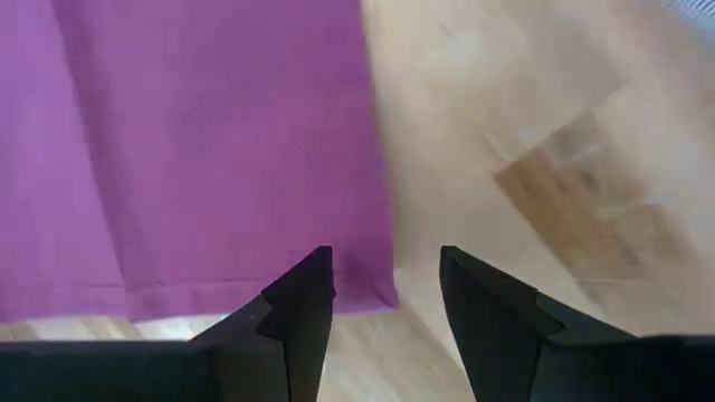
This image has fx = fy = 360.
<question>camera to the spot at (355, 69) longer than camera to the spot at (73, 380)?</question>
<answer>yes</answer>
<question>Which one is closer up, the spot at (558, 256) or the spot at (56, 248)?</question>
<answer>the spot at (558, 256)</answer>
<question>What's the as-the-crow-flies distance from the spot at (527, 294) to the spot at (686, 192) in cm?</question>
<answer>5.3 cm</answer>
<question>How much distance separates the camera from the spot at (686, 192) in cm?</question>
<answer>8.9 cm</answer>
